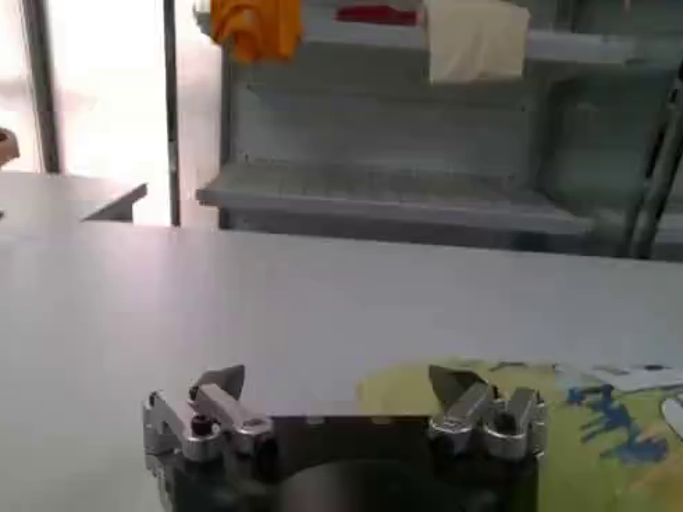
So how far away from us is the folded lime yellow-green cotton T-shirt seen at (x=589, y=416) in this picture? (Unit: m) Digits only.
0.23
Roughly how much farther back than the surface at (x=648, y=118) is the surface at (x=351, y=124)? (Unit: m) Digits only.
0.40
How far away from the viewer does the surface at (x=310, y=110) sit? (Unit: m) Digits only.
1.32
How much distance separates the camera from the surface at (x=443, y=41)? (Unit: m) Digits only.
0.93
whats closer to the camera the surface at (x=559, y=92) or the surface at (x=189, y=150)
surface at (x=559, y=92)
